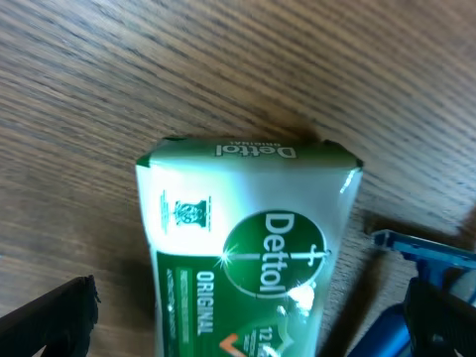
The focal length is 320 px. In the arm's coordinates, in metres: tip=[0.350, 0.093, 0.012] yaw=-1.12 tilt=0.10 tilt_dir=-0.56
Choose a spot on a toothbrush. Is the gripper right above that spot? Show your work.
Toothbrush: at (475, 286)
Going straight down, the gripper lands at: (249, 293)
Gap right in the picture: about 0.088 m
Gap up in the picture: about -0.017 m (measured parallel to the ground, though from here the point appears above the landing spot)
Picture right, in the arm's axes = (cos(yaw), sin(yaw)) = (cos(-1.12), sin(-1.12)) = (0.436, -0.900)
Picture up, in the arm's axes = (-sin(yaw), cos(yaw)) = (0.900, 0.436)
Move = gap right * picture right + gap up * picture up = 0.088 * (0.436, -0.900) + (-0.017) * (0.900, 0.436) = (0.023, -0.087) m
Goal = tip + move = (0.350, 0.093) + (0.023, -0.087) = (0.373, 0.006) m
Distance to move = sqrt(0.023^2 + (-0.087)^2) = 0.090 m
Lined up (within 0.02 m)? 0.090 >= 0.02, so no
